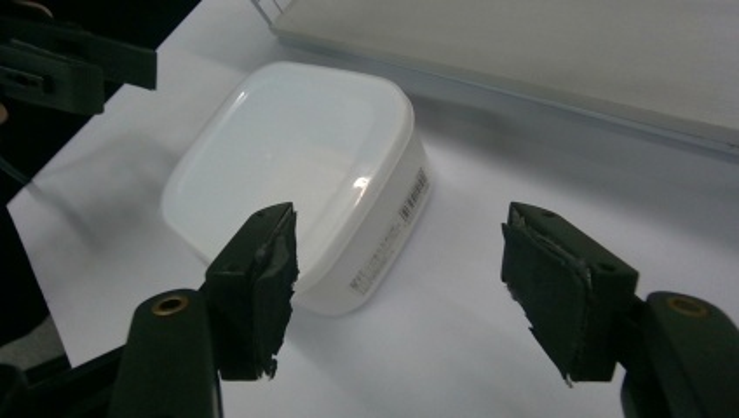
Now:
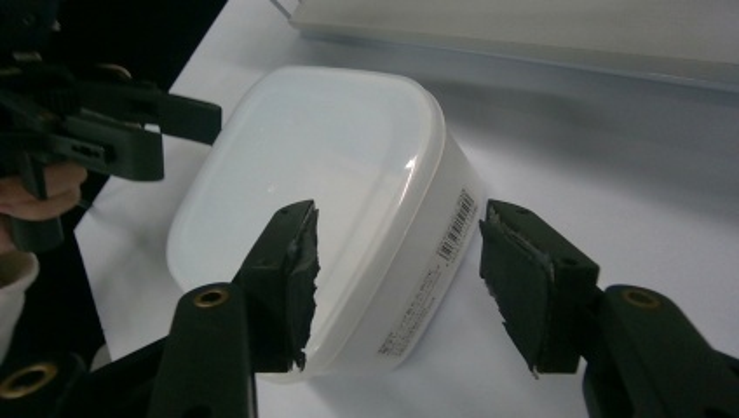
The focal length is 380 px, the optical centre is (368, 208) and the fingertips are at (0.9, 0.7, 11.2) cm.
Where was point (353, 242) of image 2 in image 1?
[330, 209]
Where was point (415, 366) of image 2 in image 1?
[382, 303]
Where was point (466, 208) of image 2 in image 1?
[421, 183]
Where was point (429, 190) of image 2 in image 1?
[395, 169]
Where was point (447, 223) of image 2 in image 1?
[407, 192]
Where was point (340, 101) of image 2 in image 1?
[331, 94]
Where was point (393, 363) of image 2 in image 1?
[359, 299]
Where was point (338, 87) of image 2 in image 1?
[330, 83]
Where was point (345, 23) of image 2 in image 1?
[323, 35]
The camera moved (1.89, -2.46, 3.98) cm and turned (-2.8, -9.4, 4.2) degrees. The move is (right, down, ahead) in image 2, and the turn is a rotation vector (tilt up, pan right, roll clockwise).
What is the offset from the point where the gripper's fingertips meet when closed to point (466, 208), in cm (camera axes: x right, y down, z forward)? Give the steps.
Match in image 1: (421, 183)
Lens distortion: small
Without the rotation = (421, 183) rotated by (2.8, 9.4, -4.2) degrees = (484, 157)
Disparity in y = 157 − 208 = -51 px
Pixels from centre = 157 − 208 = -51 px
Depth = (focal length × move down − pixels from centre × move ahead) / disparity = (380 × (-2.46) − (-51) × 3.98) / (-51) = (-934.8 − (-202.98)) / (-51) = -731.82 / (-51) = 14.3 cm
Right of the camera = (x − centre x) × depth / focal length = (466 − 368) × 14.3 / 380 = 3.7 cm
Down from the camera = (y − centre y) × depth / focal length = (208 − 208) × 14.3 / 380 = 0.0 cm
From the fingertips = (right, down, depth) − fingertips = (3.7, 0.0, 14.3) − (0.9, 0.7, 11.2) = (2.8, -0.7, 3.1) cm
Between the fingers? no
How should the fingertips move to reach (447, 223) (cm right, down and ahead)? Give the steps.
Match in image 1: (407, 192)
Lens distortion: small
Without the rotation = (407, 192) rotated by (2.8, 9.4, -4.2) degrees = (470, 167)
Disparity in y = 167 − 223 = -56 px
Pixels from centre = 167 − 208 = -41 px
Depth = (focal length × move down − pixels from centre × move ahead) / disparity = (380 × (-2.46) − (-41) × 3.98) / (-56) = (-934.8 − (-163.18)) / (-56) = -771.62 / (-56) = 13.8 cm
Right of the camera = (x − centre x) × depth / focal length = (447 − 368) × 13.8 / 380 = 2.9 cm
Down from the camera = (y − centre y) × depth / focal length = (223 − 208) × 13.8 / 380 = 0.5 cm
From the fingertips = (right, down, depth) − fingertips = (2.9, 0.5, 13.8) − (0.9, 0.7, 11.2) = (2.0, -0.2, 2.6) cm
Between the fingers? no
